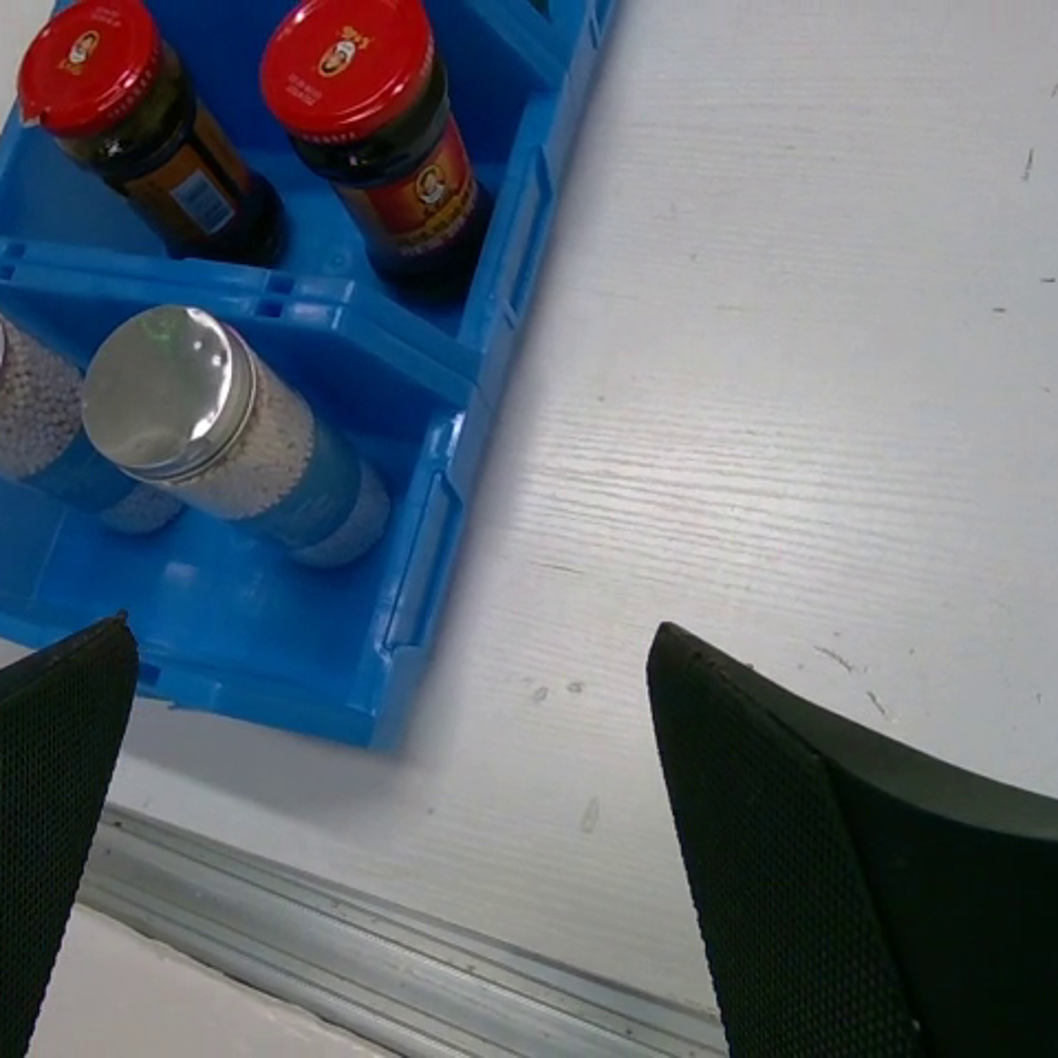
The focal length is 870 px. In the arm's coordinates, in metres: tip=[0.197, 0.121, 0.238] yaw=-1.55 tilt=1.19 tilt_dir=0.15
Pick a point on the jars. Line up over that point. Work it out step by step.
Jars: at (382, 120)
Going straight down, the gripper lands at: (577, 729)
Error right in the picture ≈ -0.042 m
Error up in the picture ≈ 0.204 m
Picture right, in the arm's axes = (cos(yaw), sin(yaw)) = (cos(-1.55), sin(-1.55)) = (0.021, -1.000)
Picture up, in the arm's axes = (-sin(yaw), cos(yaw)) = (1.000, 0.021)
Move = error right × picture right + error up × picture up = -0.042 × (0.021, -1.000) + 0.204 × (1.000, 0.021) = (0.203, 0.046) m
Target = tip + move = (0.197, 0.121) + (0.203, 0.046) = (0.400, 0.167) m
Distance to move = √(0.203² + 0.046²) = 0.208 m
Already lined up (within 0.02 m)? 0.208 ≥ 0.02, so no
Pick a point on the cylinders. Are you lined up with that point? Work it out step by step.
Cylinders: at (217, 433)
Going straight down, the gripper lands at: (577, 729)
Error right in the picture ≈ -0.088 m
Error up in the picture ≈ 0.082 m
Picture right, in the arm's axes = (cos(yaw), sin(yaw)) = (cos(-1.55), sin(-1.55)) = (0.021, -1.000)
Picture up, in the arm's axes = (-sin(yaw), cos(yaw)) = (1.000, 0.021)
Move = error right × picture right + error up × picture up = -0.088 × (0.021, -1.000) + 0.082 × (1.000, 0.021) = (0.080, 0.090) m
Target = tip + move = (0.197, 0.121) + (0.080, 0.090) = (0.277, 0.211) m
Distance to move = √(0.080² + 0.090²) = 0.120 m
Lined up (within 0.02 m)? 0.120 ≥ 0.02, so no
